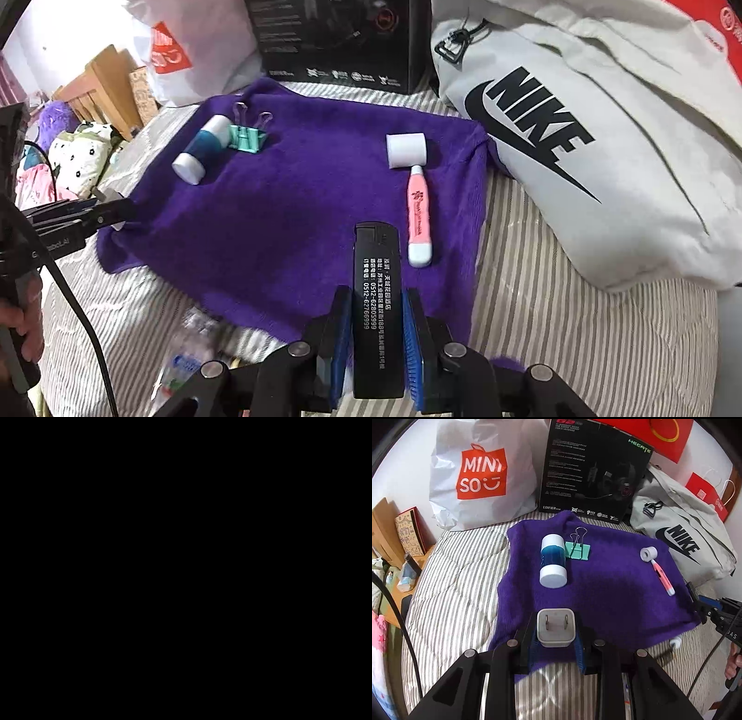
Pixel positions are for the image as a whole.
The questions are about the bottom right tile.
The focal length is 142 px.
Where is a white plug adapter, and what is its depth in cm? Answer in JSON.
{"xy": [556, 627], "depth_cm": 9.7}
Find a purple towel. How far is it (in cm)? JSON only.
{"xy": [603, 581], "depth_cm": 21.7}
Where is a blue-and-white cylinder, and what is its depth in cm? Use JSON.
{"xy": [553, 560], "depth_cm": 18.2}
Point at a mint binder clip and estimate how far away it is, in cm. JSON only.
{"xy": [577, 550], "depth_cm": 22.4}
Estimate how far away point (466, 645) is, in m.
0.143
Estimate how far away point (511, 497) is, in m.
0.211
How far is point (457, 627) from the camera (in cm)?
15.3
